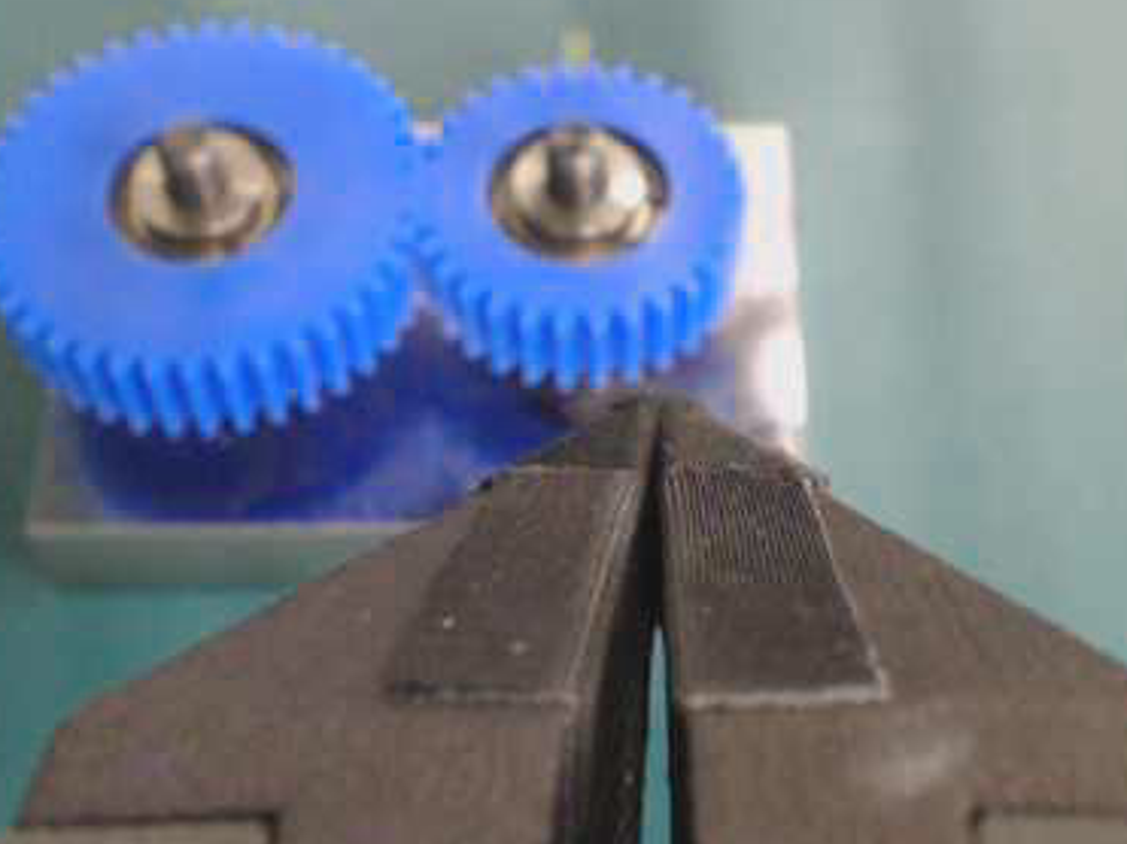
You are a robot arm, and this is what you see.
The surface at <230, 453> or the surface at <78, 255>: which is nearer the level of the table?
the surface at <230, 453>
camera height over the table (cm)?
roughly 35.2 cm
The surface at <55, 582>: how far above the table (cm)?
roughly 0.0 cm
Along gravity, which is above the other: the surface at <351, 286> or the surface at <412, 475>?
the surface at <351, 286>
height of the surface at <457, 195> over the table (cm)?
roughly 6.7 cm
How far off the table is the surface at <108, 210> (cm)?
roughly 6.5 cm
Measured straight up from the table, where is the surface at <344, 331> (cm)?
roughly 5.9 cm
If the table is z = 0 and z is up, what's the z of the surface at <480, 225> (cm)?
roughly 6.7 cm
